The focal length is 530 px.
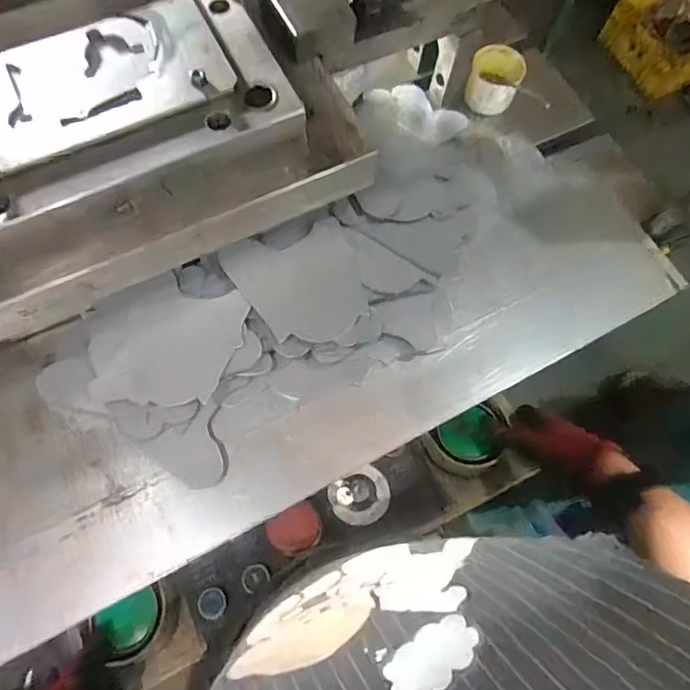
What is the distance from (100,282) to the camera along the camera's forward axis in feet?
1.511

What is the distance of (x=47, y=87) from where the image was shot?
0.433 meters

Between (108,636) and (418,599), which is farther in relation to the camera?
(108,636)

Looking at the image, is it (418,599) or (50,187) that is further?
(50,187)

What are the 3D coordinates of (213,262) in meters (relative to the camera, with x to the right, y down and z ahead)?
(-0.139, -0.087, 0.551)

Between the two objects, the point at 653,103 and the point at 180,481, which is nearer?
the point at 180,481

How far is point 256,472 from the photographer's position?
21.22 inches

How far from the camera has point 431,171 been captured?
0.614 metres

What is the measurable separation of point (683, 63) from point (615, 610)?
2.324m

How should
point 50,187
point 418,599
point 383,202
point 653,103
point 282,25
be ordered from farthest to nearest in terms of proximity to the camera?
point 653,103
point 383,202
point 282,25
point 50,187
point 418,599

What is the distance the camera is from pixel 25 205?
397 millimetres

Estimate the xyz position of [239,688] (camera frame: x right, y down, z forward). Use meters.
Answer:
(-0.052, 0.168, 0.256)

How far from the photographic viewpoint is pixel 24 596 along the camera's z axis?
486 mm

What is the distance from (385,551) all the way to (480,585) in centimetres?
11.0

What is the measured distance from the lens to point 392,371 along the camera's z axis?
0.571 metres

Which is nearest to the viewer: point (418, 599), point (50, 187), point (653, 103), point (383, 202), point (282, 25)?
point (418, 599)

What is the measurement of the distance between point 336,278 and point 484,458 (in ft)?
0.844

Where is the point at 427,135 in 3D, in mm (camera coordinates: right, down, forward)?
(107, -274, 698)

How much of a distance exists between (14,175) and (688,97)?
93.09 inches

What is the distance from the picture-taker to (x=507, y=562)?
0.918 feet

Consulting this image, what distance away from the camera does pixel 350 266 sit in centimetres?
54.6

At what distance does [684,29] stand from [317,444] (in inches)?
85.48

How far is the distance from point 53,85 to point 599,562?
519 mm
